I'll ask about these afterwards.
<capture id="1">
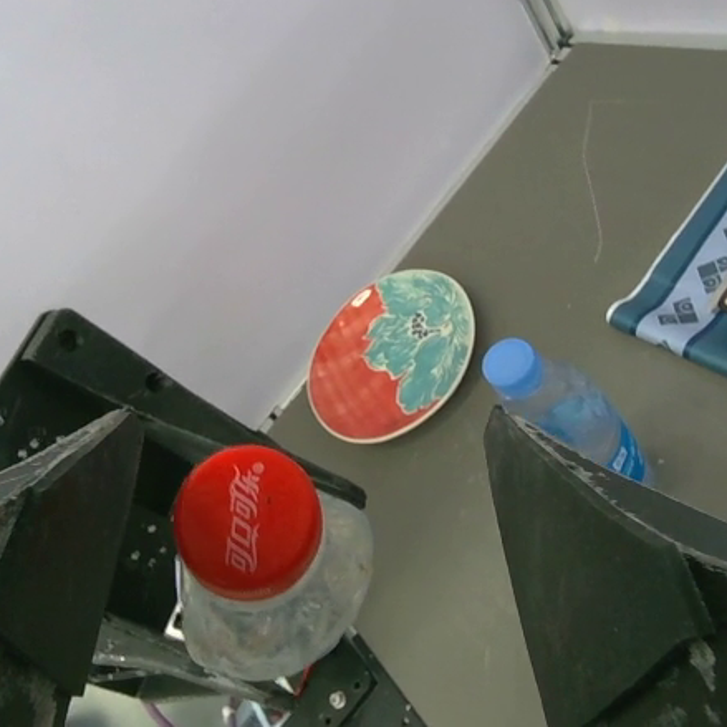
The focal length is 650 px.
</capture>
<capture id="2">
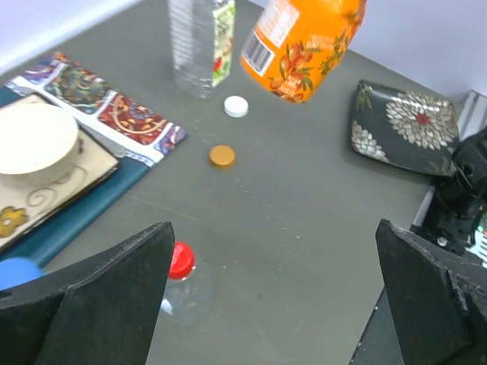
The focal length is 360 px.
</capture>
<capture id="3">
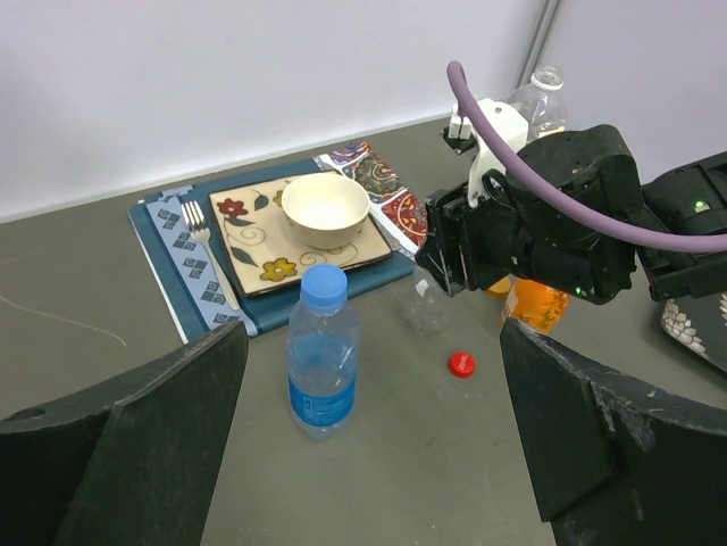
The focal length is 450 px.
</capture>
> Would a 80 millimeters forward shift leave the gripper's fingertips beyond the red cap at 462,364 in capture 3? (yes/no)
no
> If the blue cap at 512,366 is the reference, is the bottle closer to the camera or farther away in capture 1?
closer
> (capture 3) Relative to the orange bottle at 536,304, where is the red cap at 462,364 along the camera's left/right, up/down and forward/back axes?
left: 85 millimeters, down: 70 millimeters, forward: 4 millimeters
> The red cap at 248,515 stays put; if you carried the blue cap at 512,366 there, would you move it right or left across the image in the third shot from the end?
left
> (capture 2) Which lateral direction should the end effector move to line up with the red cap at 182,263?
left
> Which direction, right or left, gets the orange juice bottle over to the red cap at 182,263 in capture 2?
left
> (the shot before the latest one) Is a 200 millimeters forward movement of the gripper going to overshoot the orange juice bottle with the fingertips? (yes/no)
yes
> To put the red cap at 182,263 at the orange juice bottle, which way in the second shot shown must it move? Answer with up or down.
up
